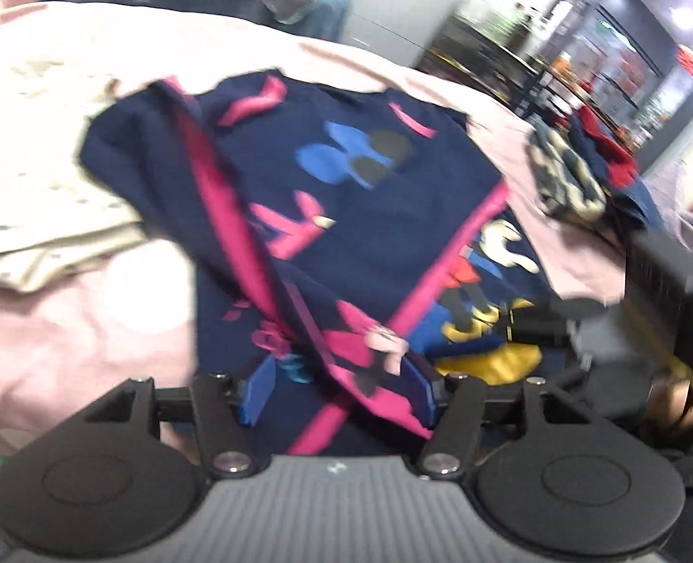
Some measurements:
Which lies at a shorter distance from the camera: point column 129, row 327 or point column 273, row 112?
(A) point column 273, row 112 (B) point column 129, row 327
B

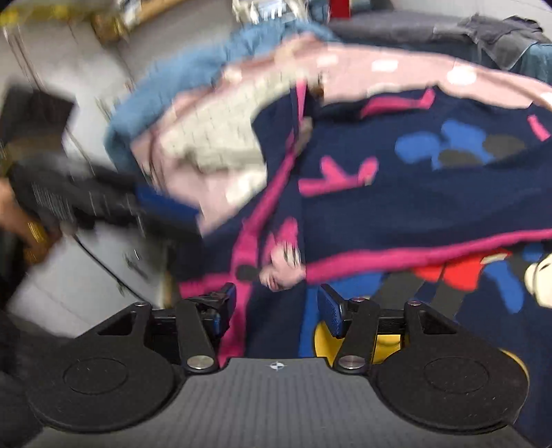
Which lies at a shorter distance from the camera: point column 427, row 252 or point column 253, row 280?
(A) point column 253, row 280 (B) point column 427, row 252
B

